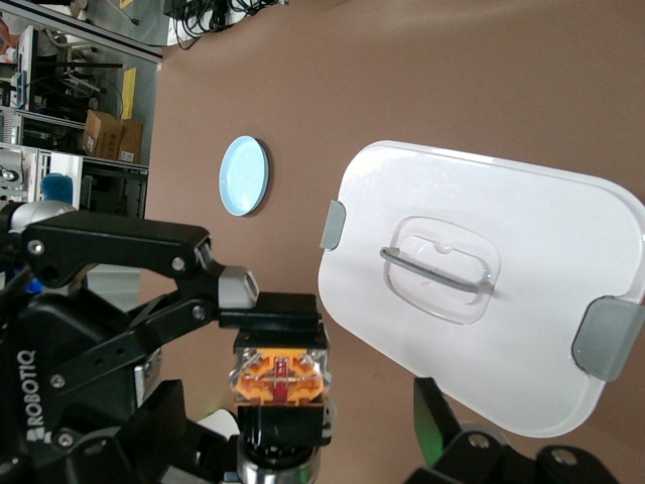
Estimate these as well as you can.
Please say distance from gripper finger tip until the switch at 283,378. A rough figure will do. 3 cm.
